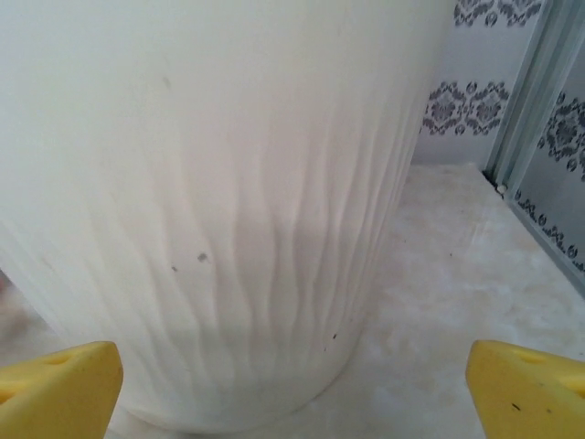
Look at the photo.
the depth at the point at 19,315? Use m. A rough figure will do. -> 0.29 metres or so.
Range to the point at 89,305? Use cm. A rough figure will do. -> Depth: 13 centimetres.
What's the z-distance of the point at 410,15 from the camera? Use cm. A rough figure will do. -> The point at 410,15 sits about 9 centimetres away.
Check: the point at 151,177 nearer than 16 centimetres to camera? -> yes
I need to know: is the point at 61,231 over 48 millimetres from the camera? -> yes
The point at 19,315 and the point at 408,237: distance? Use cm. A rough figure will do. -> Best guess: 36 centimetres.
